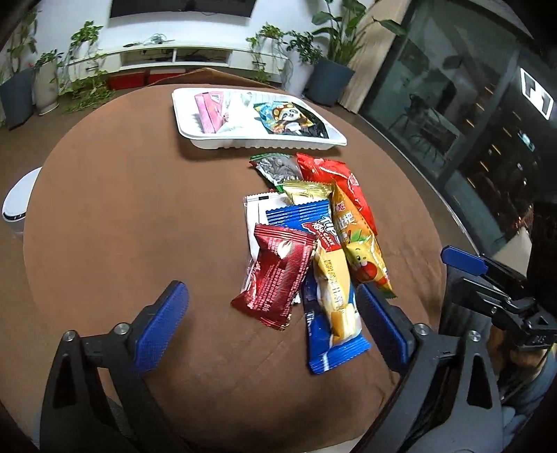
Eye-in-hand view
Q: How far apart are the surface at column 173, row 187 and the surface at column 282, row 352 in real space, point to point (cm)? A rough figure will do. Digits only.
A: 21
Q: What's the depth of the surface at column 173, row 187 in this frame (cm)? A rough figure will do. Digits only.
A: 23
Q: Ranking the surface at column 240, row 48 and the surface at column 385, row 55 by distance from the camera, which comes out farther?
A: surface at column 385, row 55
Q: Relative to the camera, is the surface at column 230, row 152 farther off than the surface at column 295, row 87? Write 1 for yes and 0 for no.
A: 0
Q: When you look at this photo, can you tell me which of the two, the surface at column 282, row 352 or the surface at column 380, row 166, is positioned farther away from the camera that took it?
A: surface at column 380, row 166
